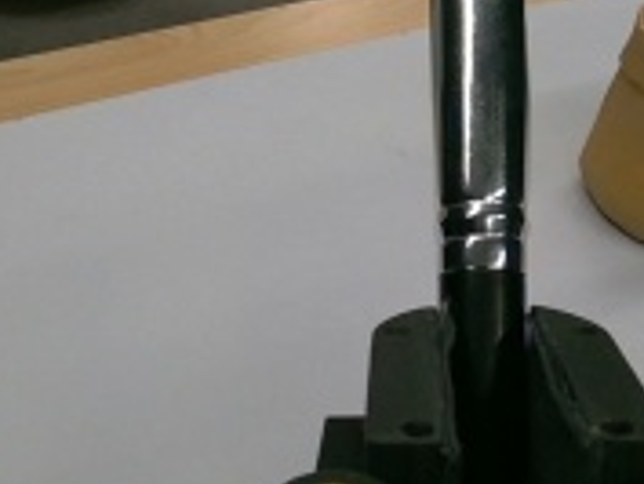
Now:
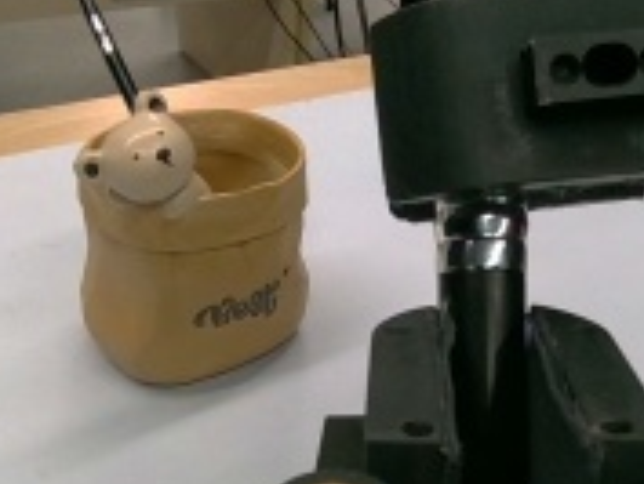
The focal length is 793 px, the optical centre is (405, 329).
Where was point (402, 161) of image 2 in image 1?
moved
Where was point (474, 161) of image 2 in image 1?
moved
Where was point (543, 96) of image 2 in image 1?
moved
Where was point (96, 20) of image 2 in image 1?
out of view
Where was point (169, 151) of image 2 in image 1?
out of view
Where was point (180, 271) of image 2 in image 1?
out of view
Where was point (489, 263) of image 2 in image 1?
moved
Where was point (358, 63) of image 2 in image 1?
out of view
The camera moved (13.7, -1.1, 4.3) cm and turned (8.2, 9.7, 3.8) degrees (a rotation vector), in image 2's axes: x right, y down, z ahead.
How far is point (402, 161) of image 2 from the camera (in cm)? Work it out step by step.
In image 1: it moved, so can't triangulate
Depth ≈ 8.9 cm
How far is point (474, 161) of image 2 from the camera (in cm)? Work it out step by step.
In image 1: it moved, so can't triangulate
Depth ≈ 8.3 cm
